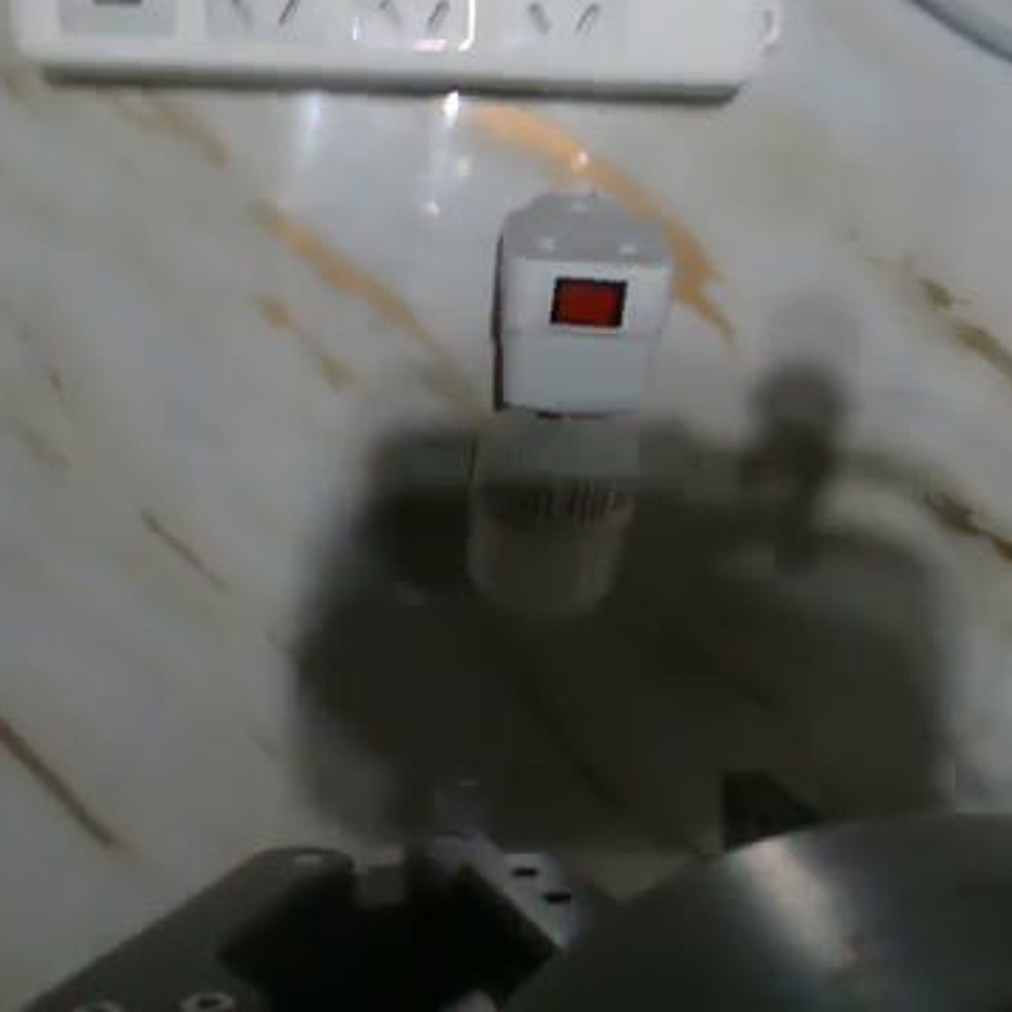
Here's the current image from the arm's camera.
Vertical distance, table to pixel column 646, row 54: 3.0 cm.
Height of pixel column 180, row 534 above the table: 0.0 cm.
